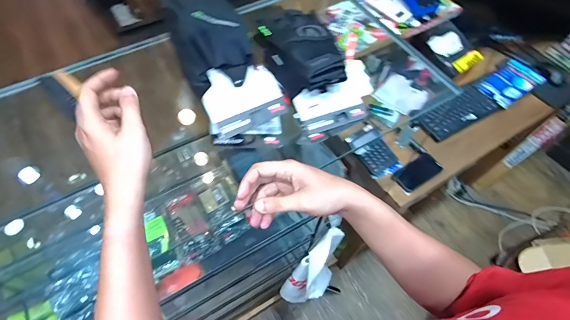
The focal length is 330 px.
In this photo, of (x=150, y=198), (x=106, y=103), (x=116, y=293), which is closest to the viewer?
(x=116, y=293)

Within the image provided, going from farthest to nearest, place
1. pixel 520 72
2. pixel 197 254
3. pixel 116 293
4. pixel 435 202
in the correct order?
pixel 435 202, pixel 520 72, pixel 197 254, pixel 116 293

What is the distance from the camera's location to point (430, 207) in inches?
70.36

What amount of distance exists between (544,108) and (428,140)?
0.40 m

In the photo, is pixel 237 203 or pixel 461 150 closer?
pixel 237 203

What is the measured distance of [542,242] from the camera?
108.2 centimetres

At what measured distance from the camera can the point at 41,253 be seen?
98.4cm

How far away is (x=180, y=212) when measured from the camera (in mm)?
964

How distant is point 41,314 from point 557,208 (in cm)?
228.8

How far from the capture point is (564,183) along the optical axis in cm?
181.0

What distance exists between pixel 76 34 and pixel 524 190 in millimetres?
2951

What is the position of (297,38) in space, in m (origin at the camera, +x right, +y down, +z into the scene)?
(0.018, -0.196, 0.545)

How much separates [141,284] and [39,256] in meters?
0.90

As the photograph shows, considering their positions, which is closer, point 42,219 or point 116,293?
point 116,293

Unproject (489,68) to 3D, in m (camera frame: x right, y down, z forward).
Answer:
(0.723, -0.324, 1.223)

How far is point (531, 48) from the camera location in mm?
1269

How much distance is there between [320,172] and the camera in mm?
420

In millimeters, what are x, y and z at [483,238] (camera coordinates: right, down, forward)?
(995, 399, 1713)

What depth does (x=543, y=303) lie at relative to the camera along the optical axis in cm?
27.0

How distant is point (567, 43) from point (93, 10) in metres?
2.60

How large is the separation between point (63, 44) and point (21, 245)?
5.857 ft

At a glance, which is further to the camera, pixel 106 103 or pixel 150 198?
pixel 150 198

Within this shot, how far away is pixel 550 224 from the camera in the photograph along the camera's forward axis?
172.8 centimetres
